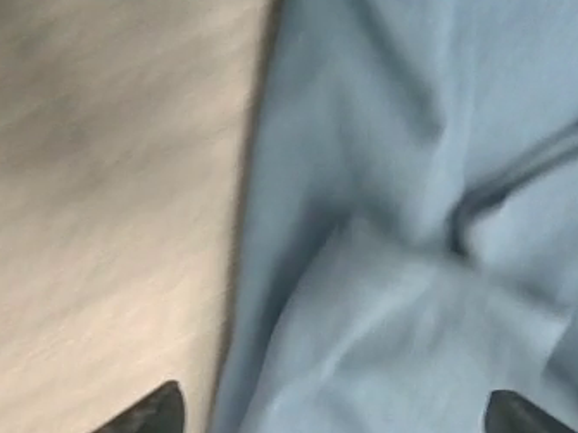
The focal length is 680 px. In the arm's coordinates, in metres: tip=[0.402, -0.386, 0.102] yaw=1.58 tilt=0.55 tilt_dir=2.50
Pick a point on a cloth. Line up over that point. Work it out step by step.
Cloth: at (570, 128)
Going straight down, the gripper lands at: (256, 268)
Error right in the picture ~ 0.113 m
Error up in the picture ~ 0.036 m
Picture right, in the arm's axes = (cos(yaw), sin(yaw)) = (cos(1.58), sin(1.58)) = (-0.009, 1.000)
Picture up, in the arm's axes = (-sin(yaw), cos(yaw)) = (-1.000, -0.009)
Move = error right * picture right + error up * picture up = 0.113 * (-0.009, 1.000) + 0.036 * (-1.000, -0.009) = (-0.037, 0.113) m
Goal = tip + move = (0.402, -0.386) + (-0.037, 0.113) = (0.365, -0.273) m
Length of the move = sqrt((-0.037)**2 + 0.113**2) = 0.119 m
Already lined up (within 0.02 m)? 0.119 >= 0.02, so no
